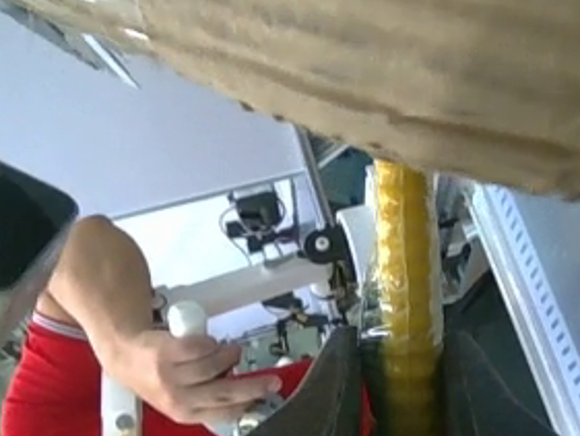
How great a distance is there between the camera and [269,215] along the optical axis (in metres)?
2.59

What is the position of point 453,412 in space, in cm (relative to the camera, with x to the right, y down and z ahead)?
(2.0, 2.4, 10.0)

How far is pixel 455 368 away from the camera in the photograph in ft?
0.36

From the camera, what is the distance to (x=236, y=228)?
270.8 centimetres

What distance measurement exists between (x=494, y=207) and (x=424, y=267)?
22.22 inches

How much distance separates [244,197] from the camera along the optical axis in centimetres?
256.6

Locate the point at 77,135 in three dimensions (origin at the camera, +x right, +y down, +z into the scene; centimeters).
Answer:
(-55.0, -21.8, 223.9)

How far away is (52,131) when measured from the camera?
7.297 ft

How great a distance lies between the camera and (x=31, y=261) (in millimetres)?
158

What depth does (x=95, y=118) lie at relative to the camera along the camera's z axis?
88.47 inches

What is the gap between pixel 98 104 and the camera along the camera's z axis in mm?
2246

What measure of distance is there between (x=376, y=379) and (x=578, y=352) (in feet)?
1.57

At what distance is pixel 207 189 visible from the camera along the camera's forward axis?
7.594 feet

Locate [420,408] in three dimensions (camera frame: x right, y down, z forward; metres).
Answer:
(0.019, 0.028, 0.118)
